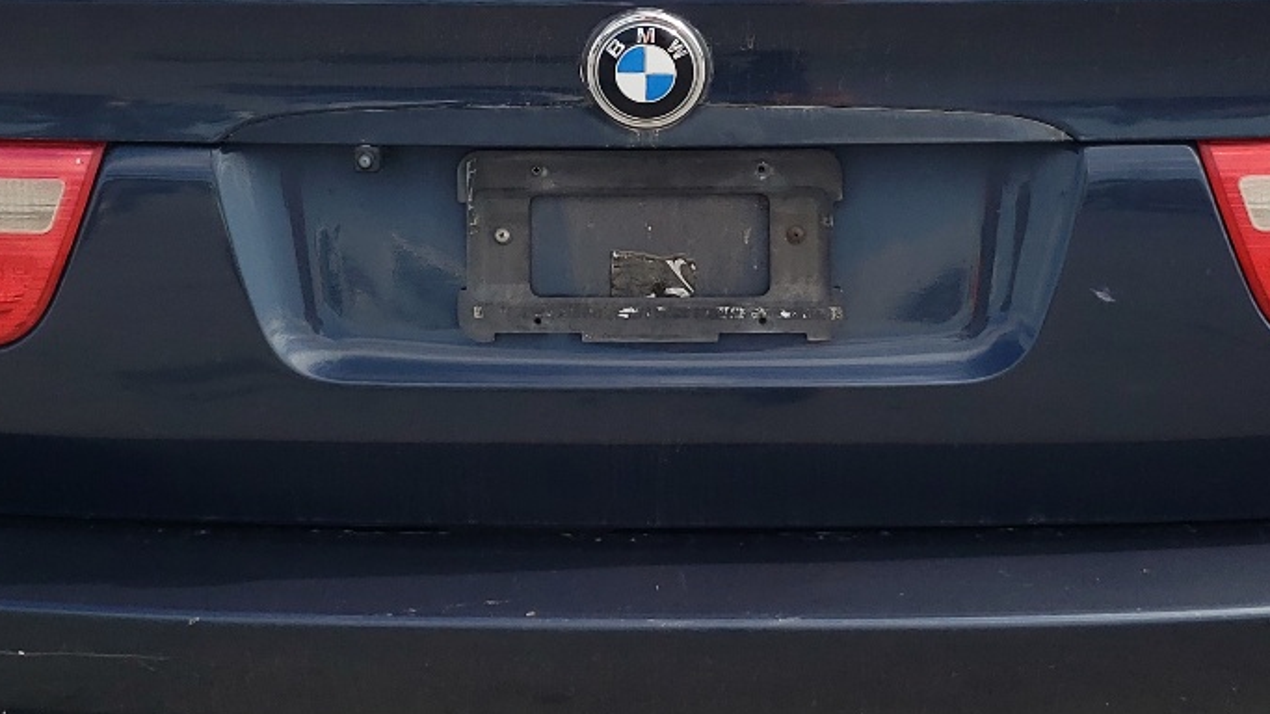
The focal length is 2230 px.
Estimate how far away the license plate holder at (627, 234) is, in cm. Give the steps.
Opposite edges: (465, 246), (832, 246)
True size: about 28.9 cm
Apparent size = 832 - 465 = 367 px
Distance = focal length * true size / apparent size = 2230 * 28.9 / 367 = 175.6 cm
